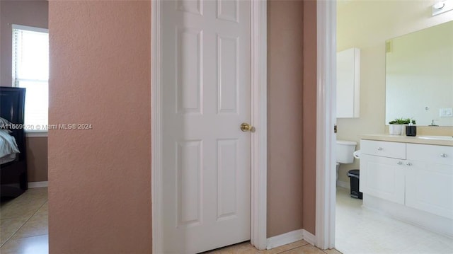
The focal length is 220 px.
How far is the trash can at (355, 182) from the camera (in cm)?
286.7
